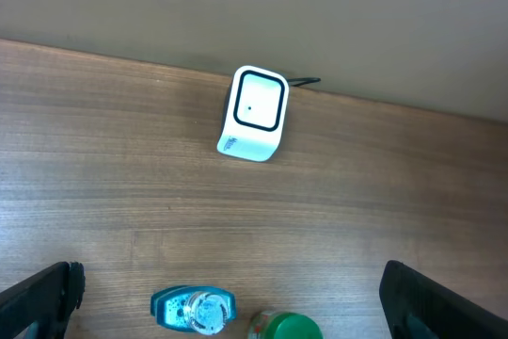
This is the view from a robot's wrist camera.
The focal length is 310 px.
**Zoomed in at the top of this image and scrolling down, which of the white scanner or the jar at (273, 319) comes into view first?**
The white scanner

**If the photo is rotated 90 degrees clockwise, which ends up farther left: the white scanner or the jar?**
The jar

